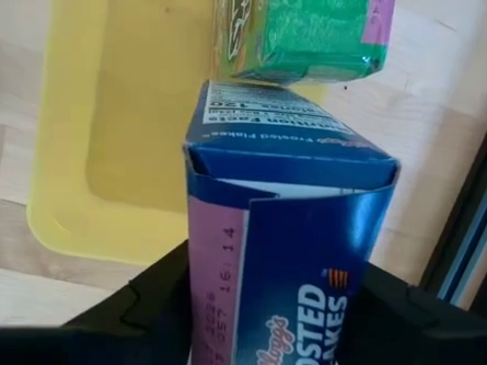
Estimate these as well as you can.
> Determine the axial distance between the fingertips and the green carton located at (x=300, y=32).
1.0 centimeters
> Lateral shift needed to align the end effector with the green carton located at (x=300, y=32)?
0.9 centimeters to the right
> Vertically, in the tool's frame, how far is it from the tool tip's line to the green carton located at (x=300, y=32)?
6.3 centimeters up
